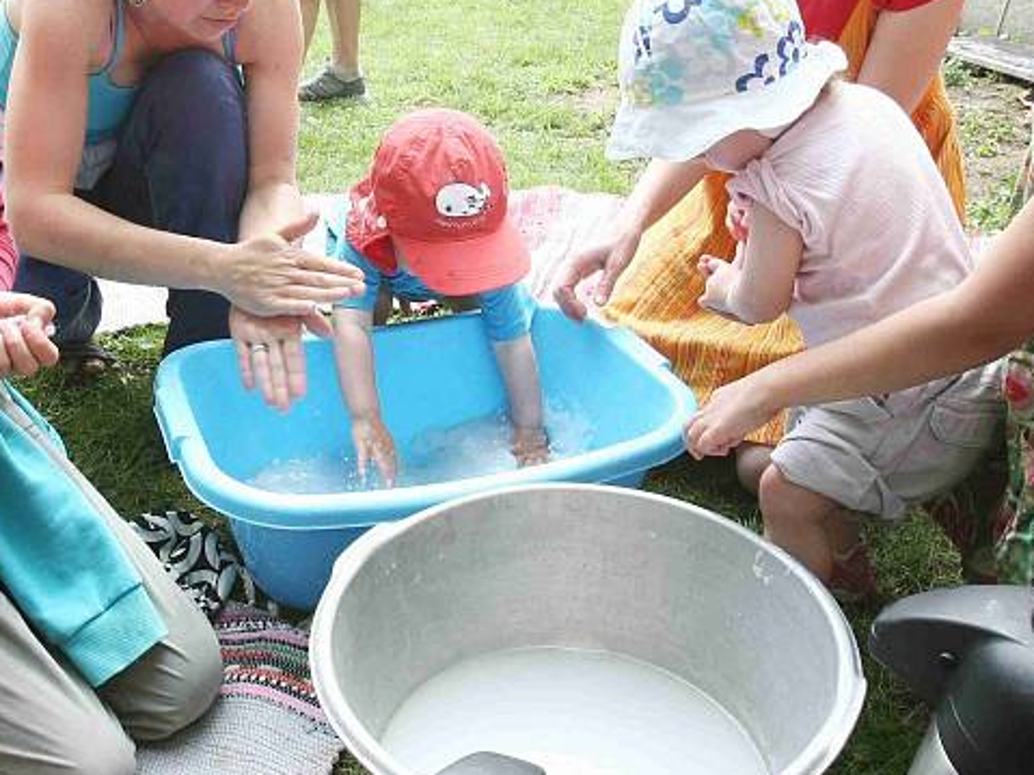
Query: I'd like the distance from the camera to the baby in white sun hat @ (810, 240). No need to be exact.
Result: Roughly 1.4 m.
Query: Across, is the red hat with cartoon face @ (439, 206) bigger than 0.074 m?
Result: yes
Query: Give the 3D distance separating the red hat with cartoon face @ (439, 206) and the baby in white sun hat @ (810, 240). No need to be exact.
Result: Estimated: 0.4 m.
